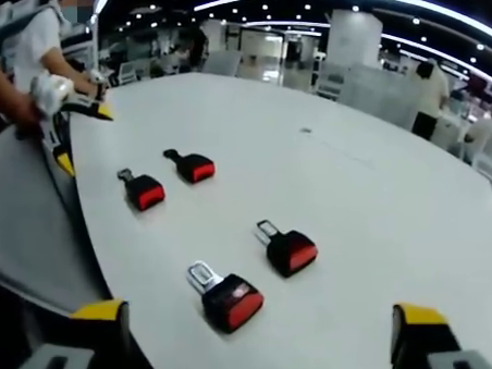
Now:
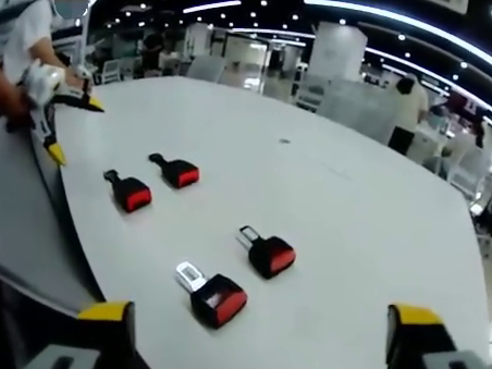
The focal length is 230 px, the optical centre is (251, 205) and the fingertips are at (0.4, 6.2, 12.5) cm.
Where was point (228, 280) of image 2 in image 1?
[241, 280]
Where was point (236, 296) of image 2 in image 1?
[251, 297]
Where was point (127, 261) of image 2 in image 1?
[139, 262]
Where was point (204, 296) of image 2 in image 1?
[216, 298]
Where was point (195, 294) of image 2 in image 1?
[206, 296]
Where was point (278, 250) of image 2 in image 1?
[297, 246]
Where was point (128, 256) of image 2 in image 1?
[140, 257]
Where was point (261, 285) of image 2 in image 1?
[280, 284]
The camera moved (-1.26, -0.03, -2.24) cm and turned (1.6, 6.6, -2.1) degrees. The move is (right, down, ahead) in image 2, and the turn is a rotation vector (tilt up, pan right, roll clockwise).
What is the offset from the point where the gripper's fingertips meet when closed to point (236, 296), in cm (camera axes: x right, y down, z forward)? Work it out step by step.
Same point in image 1: (251, 297)
Lens distortion: small
Corrected for the turn = (251, 297) rotated by (-1.6, -6.6, 2.1) degrees = (221, 305)
Shift in x = 221 - 236 = -15 px
Pixels from centre = 221 - 251 = -30 px
Depth = (focal length * move right - pixels from centre * move ahead) / shift = (230 * (-1.26) - (-30) * (-2.24)) / (-15) = (-289.8 - 67.2) / (-15) = -357 / (-15) = 23.8 cm
Right of the camera ≈ -1.6 cm
Down from the camera ≈ 10.0 cm
Offset = (right, down, depth) - fingertips = (-1.6, 10.0, 23.8) - (0.4, 6.2, 12.5) = (-2.0, 3.8, 11.3) cm
Between the fingers? no
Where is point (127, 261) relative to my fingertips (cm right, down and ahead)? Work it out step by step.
Same point in image 1: (139, 262)
Lens distortion: too large to triangulate
Estimated depth ≈ 26.3 cm
Right of the camera ≈ -16.1 cm
Down from the camera ≈ 7.4 cm
Offset = (right, down, depth) - fingertips = (-16.1, 7.4, 26.3) - (0.4, 6.2, 12.5) = (-16.5, 1.2, 13.8) cm
Between the fingers? no
